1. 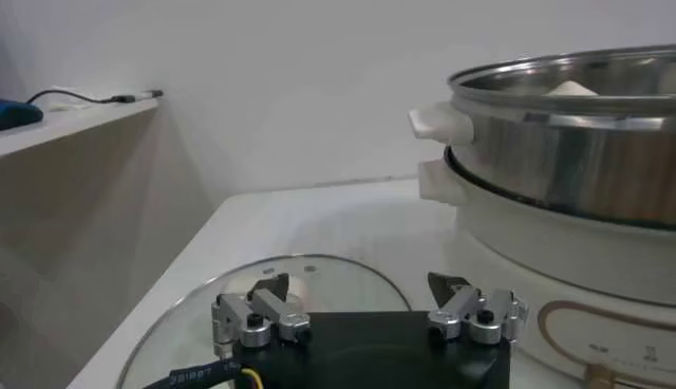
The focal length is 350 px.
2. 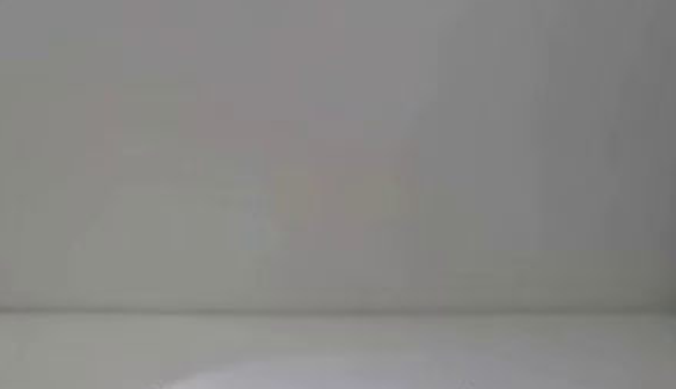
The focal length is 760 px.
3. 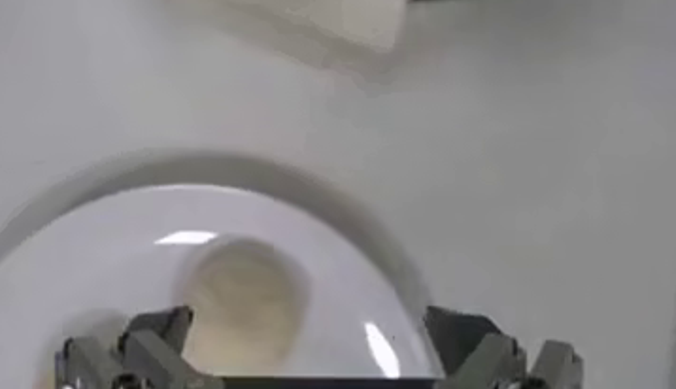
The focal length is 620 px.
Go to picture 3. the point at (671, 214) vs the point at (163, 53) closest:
point at (163, 53)
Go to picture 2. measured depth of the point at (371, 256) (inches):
25.6
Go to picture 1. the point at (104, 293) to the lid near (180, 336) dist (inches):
24.6
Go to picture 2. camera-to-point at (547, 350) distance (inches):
22.6
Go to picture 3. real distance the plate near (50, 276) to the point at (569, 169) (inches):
13.7
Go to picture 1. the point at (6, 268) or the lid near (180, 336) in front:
lid near (180, 336)
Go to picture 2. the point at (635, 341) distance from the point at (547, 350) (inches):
3.0
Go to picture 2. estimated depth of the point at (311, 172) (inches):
25.2
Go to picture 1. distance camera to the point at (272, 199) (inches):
26.1
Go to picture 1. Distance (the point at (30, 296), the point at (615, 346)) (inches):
44.5
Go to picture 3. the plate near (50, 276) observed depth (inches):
13.7
